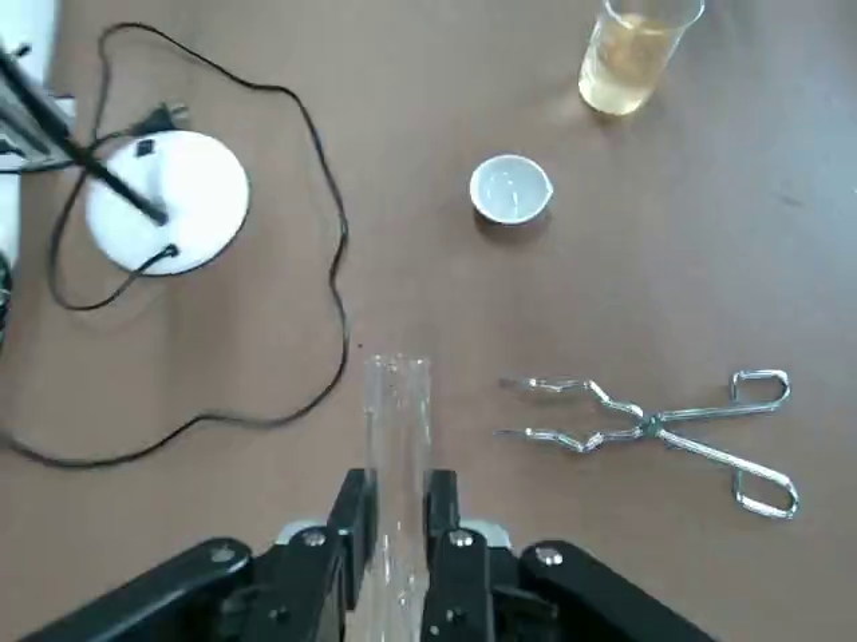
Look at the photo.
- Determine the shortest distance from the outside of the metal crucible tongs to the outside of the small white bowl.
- 0.127 m
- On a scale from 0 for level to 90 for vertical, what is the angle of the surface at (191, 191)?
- 18 degrees
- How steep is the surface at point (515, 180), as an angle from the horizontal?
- 2 degrees
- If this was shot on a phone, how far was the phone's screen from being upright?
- 72 degrees
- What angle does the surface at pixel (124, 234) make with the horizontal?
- 17 degrees
